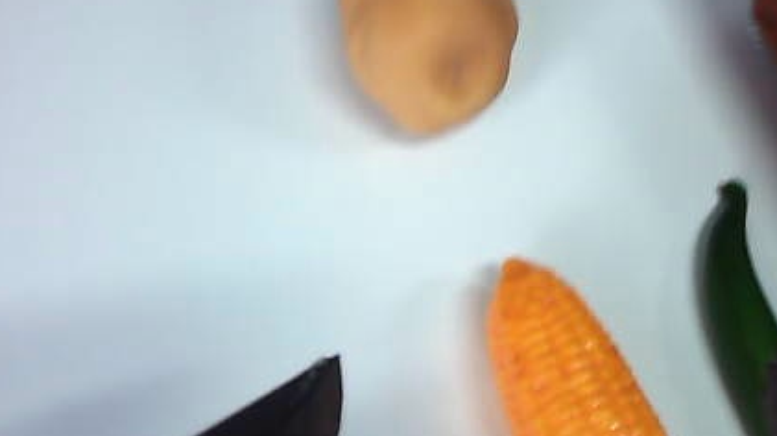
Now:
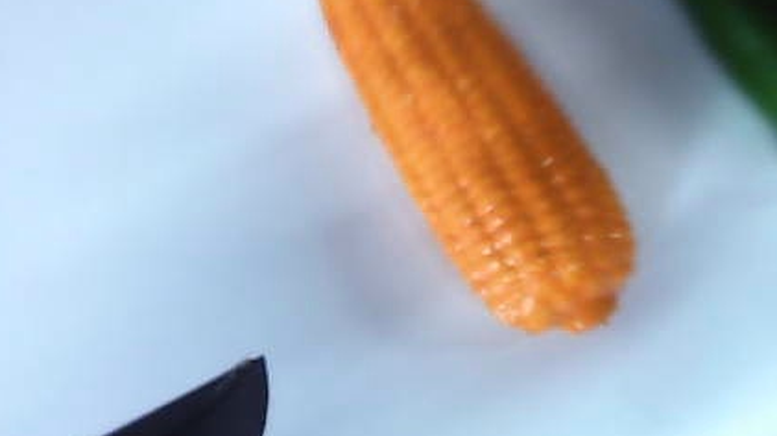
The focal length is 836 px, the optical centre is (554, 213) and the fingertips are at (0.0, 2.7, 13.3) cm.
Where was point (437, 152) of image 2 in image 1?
out of view
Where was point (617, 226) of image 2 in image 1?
out of view
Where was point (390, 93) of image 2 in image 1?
[569, 432]
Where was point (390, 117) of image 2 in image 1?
out of view
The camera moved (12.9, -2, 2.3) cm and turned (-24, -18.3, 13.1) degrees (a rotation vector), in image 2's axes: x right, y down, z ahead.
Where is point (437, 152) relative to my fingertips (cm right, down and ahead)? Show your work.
Match in image 1: out of view, so can't triangulate
Estimated depth ≈ 20.8 cm
Right of the camera = (x - centre x) * depth / focal length = (437 - 554) * 20.8 / 836 = -2.9 cm
Down from the camera = (y - centre y) * depth / focal length = (152 - 213) * 20.8 / 836 = -1.5 cm
From the fingertips = (right, down, depth) - fingertips = (-2.9, -1.5, 20.8) - (0.0, 2.7, 13.3) = (-2.9, -4.2, 7.5) cm
Between the fingers? no
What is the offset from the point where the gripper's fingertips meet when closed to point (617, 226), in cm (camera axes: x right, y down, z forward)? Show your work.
Match in image 1: out of view, so can't triangulate
Estimated depth ≈ 20.9 cm
Right of the camera = (x - centre x) * depth / focal length = (617 - 554) * 20.9 / 836 = 1.6 cm
Down from the camera = (y - centre y) * depth / focal length = (226 - 213) * 20.9 / 836 = 0.3 cm
From the fingertips = (right, down, depth) - fingertips = (1.6, 0.3, 20.9) - (0.0, 2.7, 13.3) = (1.6, -2.4, 7.6) cm
Between the fingers? no
